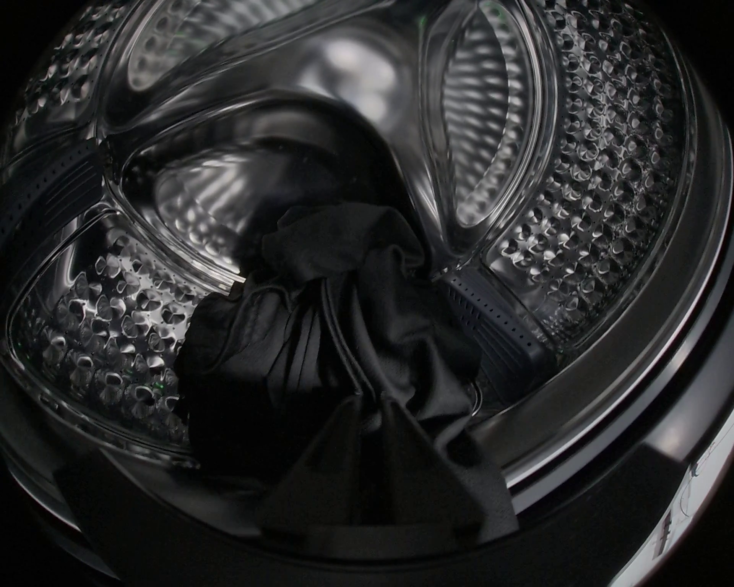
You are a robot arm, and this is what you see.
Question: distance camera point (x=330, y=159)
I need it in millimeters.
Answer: 146mm.

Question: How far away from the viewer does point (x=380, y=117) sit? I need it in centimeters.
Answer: That's 12.0cm.

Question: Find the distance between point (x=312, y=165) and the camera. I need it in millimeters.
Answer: Point (x=312, y=165) sits about 148mm away.

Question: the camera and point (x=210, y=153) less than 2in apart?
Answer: Nope.

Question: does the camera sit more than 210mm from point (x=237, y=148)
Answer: Nope.

